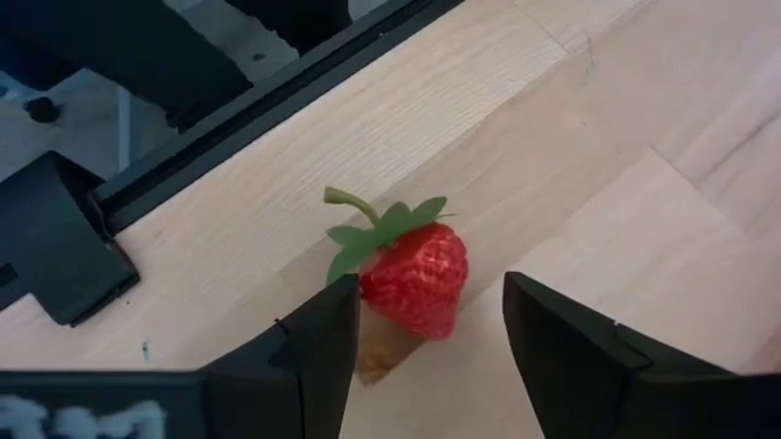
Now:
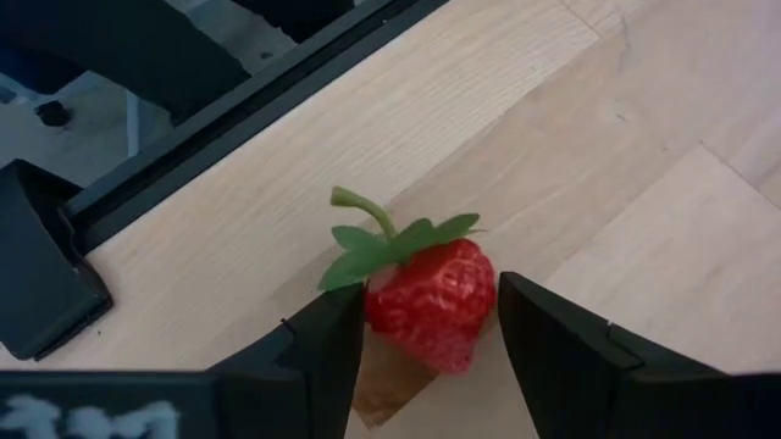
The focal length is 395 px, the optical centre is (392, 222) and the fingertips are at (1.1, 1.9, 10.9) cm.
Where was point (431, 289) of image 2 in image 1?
[414, 266]
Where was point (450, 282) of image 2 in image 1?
[429, 259]
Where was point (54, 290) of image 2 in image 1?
[89, 265]
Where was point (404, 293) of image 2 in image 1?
[392, 271]
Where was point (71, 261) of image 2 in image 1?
[103, 240]
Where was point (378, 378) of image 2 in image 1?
[373, 342]
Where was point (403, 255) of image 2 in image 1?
[388, 239]
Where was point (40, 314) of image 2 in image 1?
[77, 285]
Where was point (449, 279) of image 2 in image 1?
[428, 257]
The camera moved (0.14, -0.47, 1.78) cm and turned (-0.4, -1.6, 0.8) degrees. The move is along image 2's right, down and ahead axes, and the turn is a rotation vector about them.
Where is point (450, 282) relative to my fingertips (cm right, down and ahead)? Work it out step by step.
In image 1: (429, 259)
Lens distortion: small
With the camera's turn undone = (429, 259) rotated by (0.4, 1.6, -0.8) degrees = (441, 256)
Disparity in y = 256 - 282 = -26 px
Pixels from centre = 256 - 222 = 34 px
Depth = (focal length * move down - pixels from centre * move ahead) / disparity = (395 * (-0.47) - 34 * 1.78) / (-26) = (-185.65 - 60.52) / (-26) = -246.17 / (-26) = 9.5 cm
Right of the camera = (x - centre x) * depth / focal length = (450 - 392) * 9.5 / 395 = 1.4 cm
Down from the camera = (y - centre y) * depth / focal length = (282 - 222) * 9.5 / 395 = 1.4 cm
Offset = (right, down, depth) - fingertips = (1.4, 1.4, 9.5) - (1.1, 1.9, 10.9) = (0.3, -0.5, -1.4) cm
Is that point where the fingertips would close? yes
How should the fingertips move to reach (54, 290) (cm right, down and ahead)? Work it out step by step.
In image 1: (89, 265)
Lens distortion: small
With the camera's turn undone = (89, 265) rotated by (0.4, 1.6, -0.8) degrees = (107, 265)
Disparity in x = 107 - 54 = 53 px
Pixels from centre = 107 - 392 = -285 px
Depth = (focal length * move right - pixels from centre * move ahead) / disparity = (395 * 0.14 - (-285) * 1.78) / 53 = (55.3 - (-507.3)) / 53 = 562.6 / 53 = 10.6 cm
Right of the camera = (x - centre x) * depth / focal length = (54 - 392) * 10.6 / 395 = -9.1 cm
Down from the camera = (y - centre y) * depth / focal length = (290 - 222) * 10.6 / 395 = 1.8 cm
Offset = (right, down, depth) - fingertips = (-9.1, 1.8, 10.6) - (1.1, 1.9, 10.9) = (-10.2, -0.1, -0.3) cm
Is that point where the fingertips would close? no
